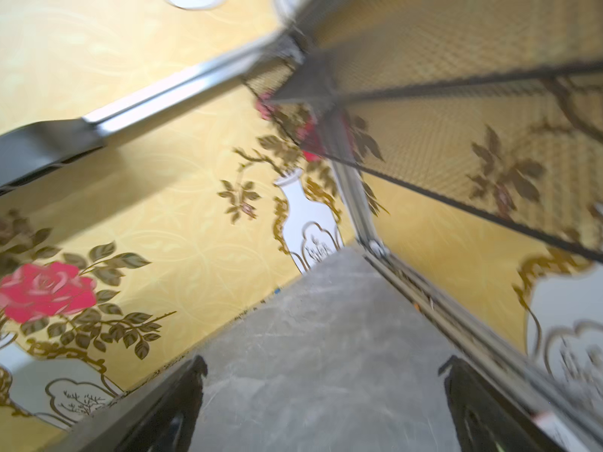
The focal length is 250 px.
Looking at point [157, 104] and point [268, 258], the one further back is point [268, 258].
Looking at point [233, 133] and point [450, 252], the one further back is point [233, 133].
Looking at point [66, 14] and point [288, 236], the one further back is point [288, 236].
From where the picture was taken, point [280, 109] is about 44.0 cm away.
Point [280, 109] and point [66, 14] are 28.4 cm apart.
